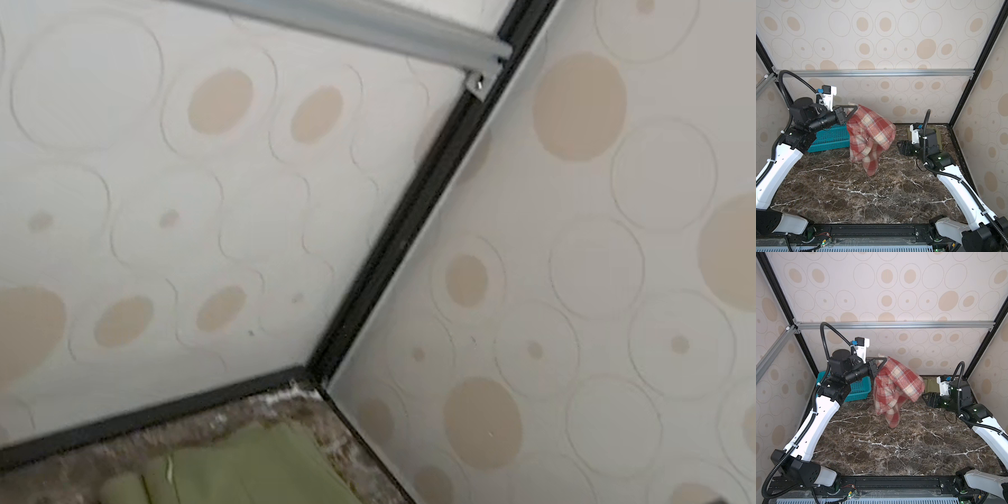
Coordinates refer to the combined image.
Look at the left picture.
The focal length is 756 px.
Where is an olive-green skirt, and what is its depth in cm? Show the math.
Pixel: (252, 490)
Opposite edges: (101, 503), (345, 480)
Span in the image = sqrt((345 - 101)^2 + (503 - 480)^2) = 245 px
Real span ≈ 22.8 cm
Depth = focal length * real span / span in the image = 756 * 22.8 / 245 = 70.4 cm
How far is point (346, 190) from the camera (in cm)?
79.3
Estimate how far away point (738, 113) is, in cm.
67.7
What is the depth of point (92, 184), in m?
0.56
